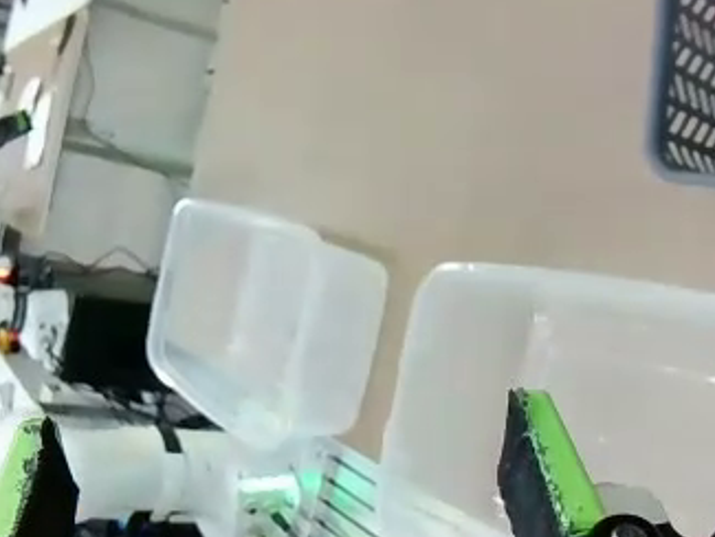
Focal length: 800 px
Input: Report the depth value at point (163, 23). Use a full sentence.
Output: The z-distance from the camera to point (163, 23) is 3387 mm.
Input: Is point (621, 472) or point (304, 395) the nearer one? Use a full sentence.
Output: Comparing point (621, 472) and point (304, 395), the smaller distance from the camera belongs to point (621, 472).
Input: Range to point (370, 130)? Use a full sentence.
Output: Judging by eye, point (370, 130) is 807 mm from the camera.
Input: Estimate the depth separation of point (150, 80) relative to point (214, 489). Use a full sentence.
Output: Along the optical axis, point (150, 80) is offset behind point (214, 489) by 2398 mm.
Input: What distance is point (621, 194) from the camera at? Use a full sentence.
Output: Judging by eye, point (621, 194) is 550 mm from the camera.
